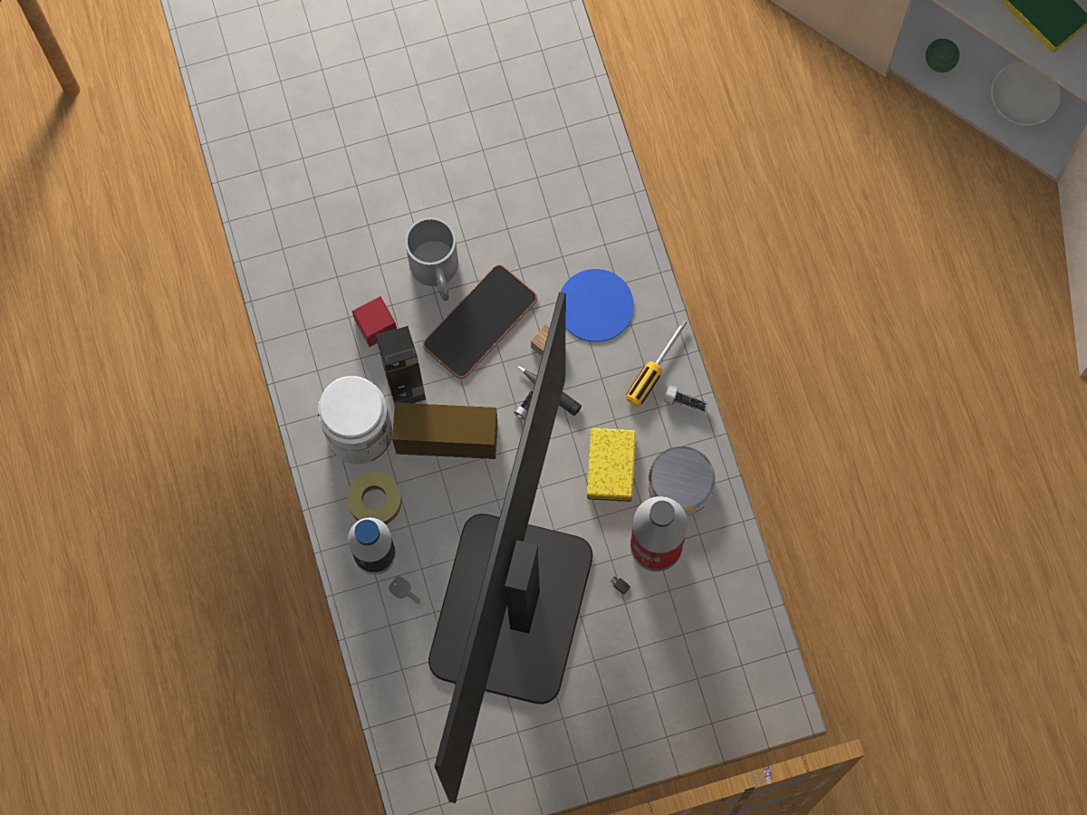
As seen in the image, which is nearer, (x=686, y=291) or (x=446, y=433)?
(x=446, y=433)

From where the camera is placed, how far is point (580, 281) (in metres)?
3.011

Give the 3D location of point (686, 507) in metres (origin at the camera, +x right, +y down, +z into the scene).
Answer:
(0.181, 0.127, 2.894)

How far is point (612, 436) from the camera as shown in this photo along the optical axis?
2930 mm

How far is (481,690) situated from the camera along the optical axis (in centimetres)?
266.3

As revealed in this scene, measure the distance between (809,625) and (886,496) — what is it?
24.4cm

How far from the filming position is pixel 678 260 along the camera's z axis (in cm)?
375.6

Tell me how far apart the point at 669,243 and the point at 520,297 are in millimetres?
810

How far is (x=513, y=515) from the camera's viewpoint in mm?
2514

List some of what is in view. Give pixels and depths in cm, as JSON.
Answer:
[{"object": "key", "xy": [402, 589], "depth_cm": 289.9}, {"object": "bolt", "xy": [683, 398], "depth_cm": 295.0}]

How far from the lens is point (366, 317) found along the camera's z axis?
2.959m

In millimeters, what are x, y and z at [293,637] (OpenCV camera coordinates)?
(-391, 360, 3587)

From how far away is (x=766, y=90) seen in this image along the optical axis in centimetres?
383.9

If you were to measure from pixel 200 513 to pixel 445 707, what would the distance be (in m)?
0.914

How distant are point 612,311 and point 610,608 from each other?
39.5 centimetres

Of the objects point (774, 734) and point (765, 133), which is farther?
point (765, 133)

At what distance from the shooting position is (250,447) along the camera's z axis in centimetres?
367.3
